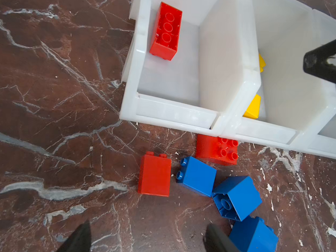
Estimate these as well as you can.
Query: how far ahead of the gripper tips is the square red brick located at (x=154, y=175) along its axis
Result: 9.3 centimeters
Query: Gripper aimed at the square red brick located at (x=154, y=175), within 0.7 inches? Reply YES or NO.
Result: NO
